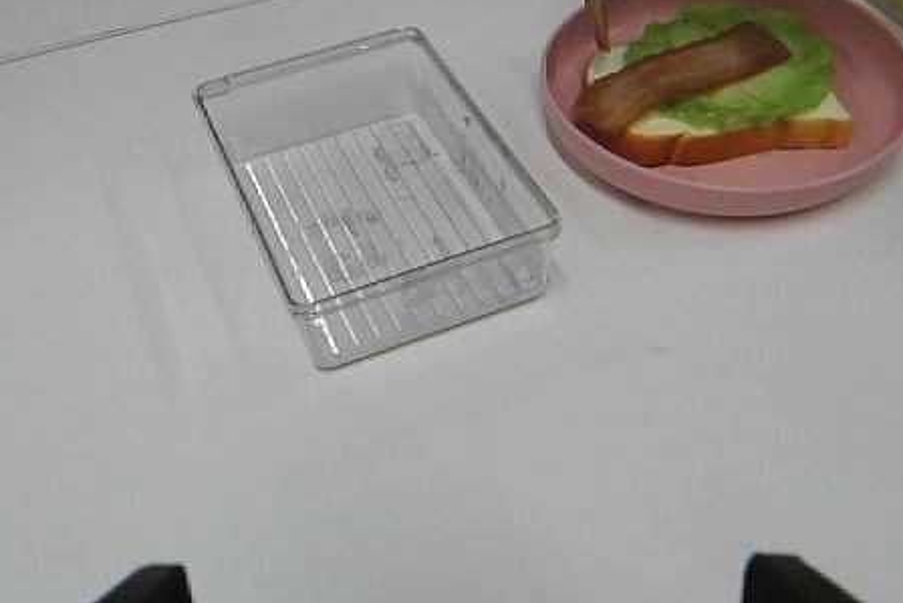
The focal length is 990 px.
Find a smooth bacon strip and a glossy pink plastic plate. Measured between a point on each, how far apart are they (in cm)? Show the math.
Smooth bacon strip: at (744, 49), depth ≈ 56.4 cm
Glossy pink plastic plate: at (875, 83), depth ≈ 57.2 cm
Offset across the image ≈ 7.9 cm
Depth offset = 57.2 - 56.4 = 0.8 cm
Total distance = √(offset across the image² + depth offset²) = √(7.9² + 0.8²) = 7.9 cm
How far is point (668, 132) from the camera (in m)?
0.541
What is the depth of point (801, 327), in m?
0.477
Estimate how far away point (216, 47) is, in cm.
65.3
